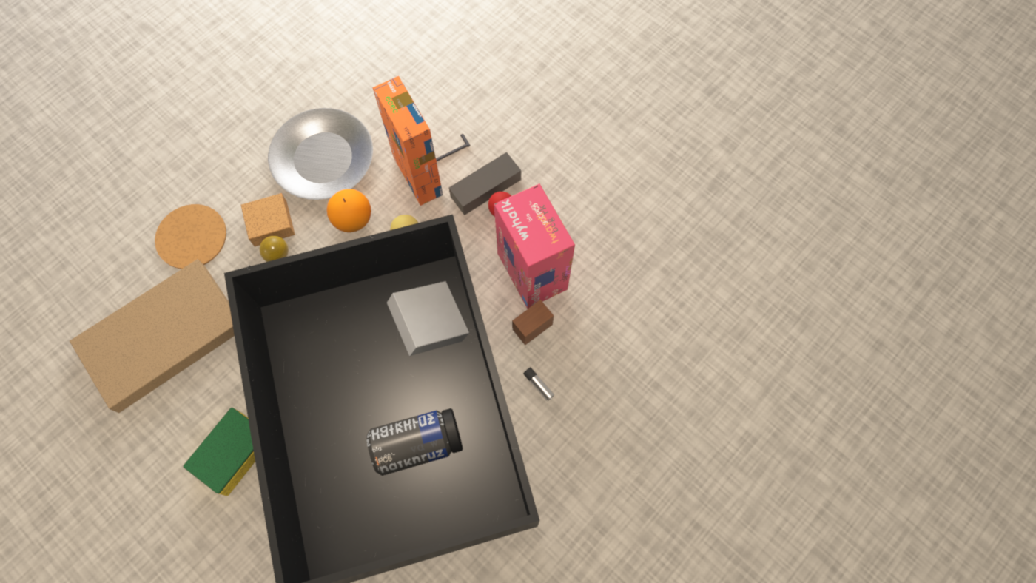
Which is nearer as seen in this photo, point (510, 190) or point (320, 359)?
point (320, 359)

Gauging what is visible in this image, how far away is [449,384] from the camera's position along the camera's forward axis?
1054 millimetres

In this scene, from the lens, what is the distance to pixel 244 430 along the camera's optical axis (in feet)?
3.278

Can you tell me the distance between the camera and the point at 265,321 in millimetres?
1086

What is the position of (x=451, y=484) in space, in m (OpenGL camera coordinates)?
(-0.086, -0.251, -1.009)

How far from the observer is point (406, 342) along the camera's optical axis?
1.015 meters

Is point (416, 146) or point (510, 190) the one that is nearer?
point (416, 146)

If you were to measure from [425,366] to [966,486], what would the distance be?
28.65 inches

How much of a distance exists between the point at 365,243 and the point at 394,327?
14.2cm

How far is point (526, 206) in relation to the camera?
0.971 meters

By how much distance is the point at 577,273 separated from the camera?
3.652ft

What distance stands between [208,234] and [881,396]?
974mm

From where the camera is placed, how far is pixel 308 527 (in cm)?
99.0

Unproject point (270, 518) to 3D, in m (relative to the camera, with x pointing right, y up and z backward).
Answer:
(-0.281, -0.258, -0.882)

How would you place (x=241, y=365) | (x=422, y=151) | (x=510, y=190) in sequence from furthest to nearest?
(x=510, y=190) → (x=422, y=151) → (x=241, y=365)

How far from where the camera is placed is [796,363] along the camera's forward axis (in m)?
1.067

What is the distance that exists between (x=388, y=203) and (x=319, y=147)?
5.63 inches

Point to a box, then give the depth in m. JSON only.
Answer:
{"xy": [533, 245], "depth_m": 0.953}
